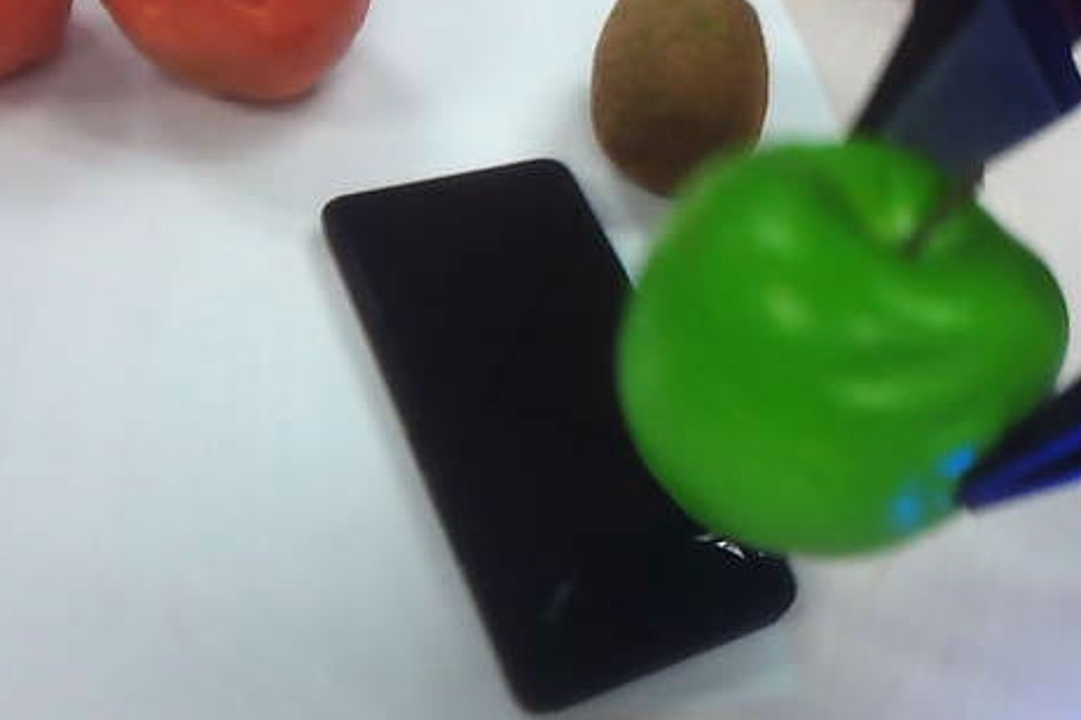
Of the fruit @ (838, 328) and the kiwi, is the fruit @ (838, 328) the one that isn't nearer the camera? No.
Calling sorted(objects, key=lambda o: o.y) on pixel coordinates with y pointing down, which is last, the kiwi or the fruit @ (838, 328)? The fruit.
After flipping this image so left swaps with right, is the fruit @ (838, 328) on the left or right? Left.
